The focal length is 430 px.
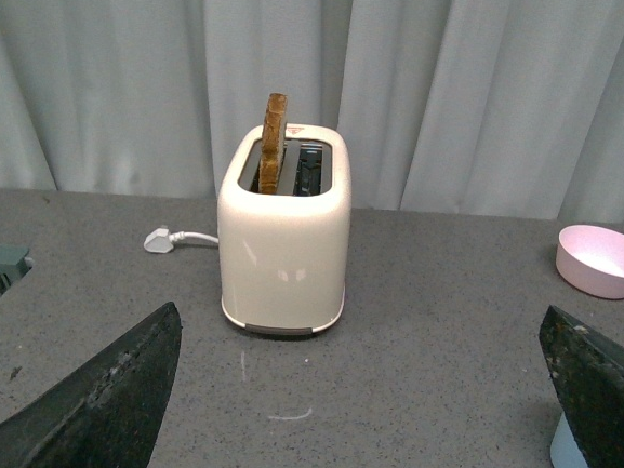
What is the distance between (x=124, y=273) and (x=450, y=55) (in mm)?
511

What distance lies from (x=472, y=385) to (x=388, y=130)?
387 millimetres

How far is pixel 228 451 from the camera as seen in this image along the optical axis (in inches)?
14.04

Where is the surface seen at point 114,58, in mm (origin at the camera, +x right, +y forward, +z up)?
(-279, 611, 247)

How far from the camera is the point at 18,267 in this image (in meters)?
0.55

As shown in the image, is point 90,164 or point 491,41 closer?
point 491,41

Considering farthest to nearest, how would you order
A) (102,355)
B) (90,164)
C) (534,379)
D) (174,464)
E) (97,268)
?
1. (90,164)
2. (97,268)
3. (534,379)
4. (174,464)
5. (102,355)

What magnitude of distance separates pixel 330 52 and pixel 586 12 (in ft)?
1.10

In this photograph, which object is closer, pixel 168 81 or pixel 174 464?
pixel 174 464

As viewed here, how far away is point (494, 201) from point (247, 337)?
0.47 metres

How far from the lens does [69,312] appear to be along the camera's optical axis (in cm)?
48.3

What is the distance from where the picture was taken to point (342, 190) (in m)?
0.42

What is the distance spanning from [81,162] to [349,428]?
0.60m

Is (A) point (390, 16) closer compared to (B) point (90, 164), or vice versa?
(A) point (390, 16)

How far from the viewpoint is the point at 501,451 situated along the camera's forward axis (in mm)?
366

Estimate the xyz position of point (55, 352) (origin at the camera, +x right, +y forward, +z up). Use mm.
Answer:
(-260, 435, -121)

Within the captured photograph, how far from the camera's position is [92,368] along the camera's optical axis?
0.07 meters

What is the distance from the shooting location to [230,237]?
40.3 cm

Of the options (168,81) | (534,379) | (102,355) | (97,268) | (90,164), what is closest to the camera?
(102,355)

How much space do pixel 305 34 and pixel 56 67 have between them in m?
0.37

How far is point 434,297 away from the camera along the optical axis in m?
0.53

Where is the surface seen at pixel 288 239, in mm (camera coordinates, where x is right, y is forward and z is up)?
(-21, 393, -5)

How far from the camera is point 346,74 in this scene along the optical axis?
1.934 ft
